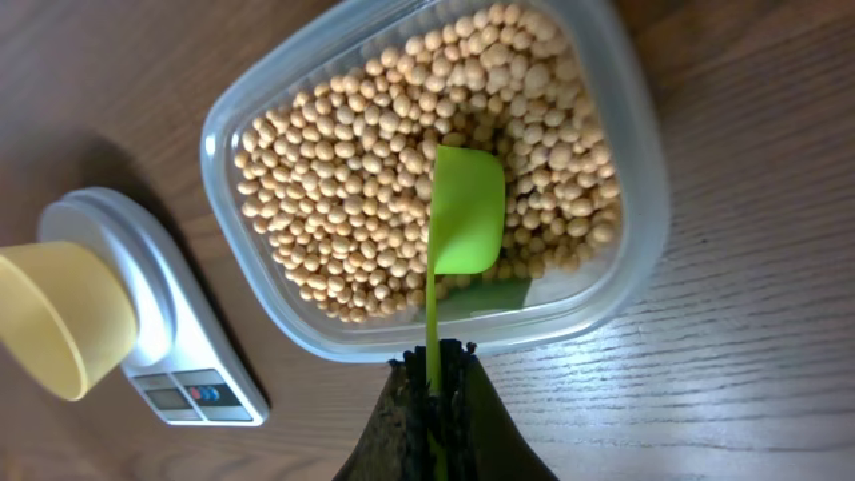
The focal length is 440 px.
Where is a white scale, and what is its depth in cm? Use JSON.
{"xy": [185, 373], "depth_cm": 35.2}
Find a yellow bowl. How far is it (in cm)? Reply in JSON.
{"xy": [67, 311], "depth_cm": 27.0}
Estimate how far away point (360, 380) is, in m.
0.293
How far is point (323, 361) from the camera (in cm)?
30.3
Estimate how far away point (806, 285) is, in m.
0.162
